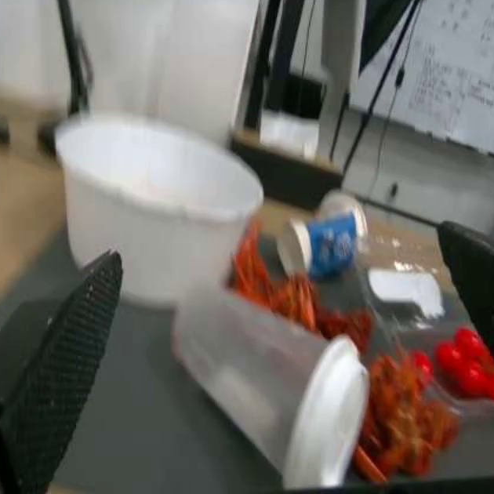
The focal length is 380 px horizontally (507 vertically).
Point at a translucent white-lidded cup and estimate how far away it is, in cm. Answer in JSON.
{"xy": [291, 386], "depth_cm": 24.6}
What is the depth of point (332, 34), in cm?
146.0
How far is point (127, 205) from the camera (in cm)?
33.7
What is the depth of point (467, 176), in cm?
291.1
